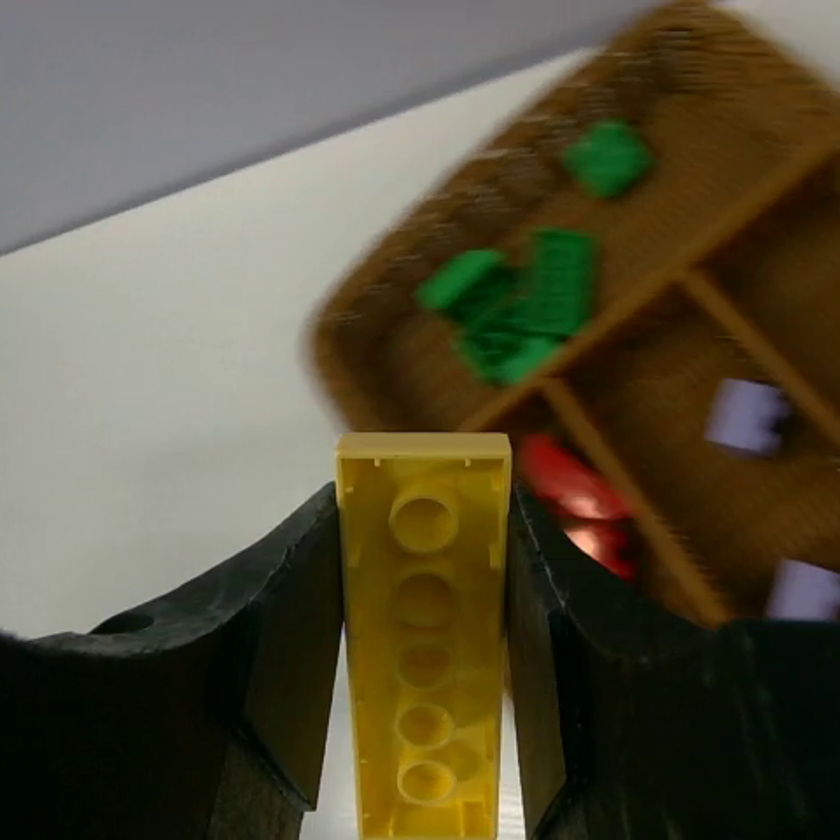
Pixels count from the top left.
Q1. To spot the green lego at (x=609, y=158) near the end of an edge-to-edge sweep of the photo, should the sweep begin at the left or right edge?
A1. left

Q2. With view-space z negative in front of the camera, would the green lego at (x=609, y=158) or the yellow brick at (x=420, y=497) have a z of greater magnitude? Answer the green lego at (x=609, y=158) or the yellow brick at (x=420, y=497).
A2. the green lego

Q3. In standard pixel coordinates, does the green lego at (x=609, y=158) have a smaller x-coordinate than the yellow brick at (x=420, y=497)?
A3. no

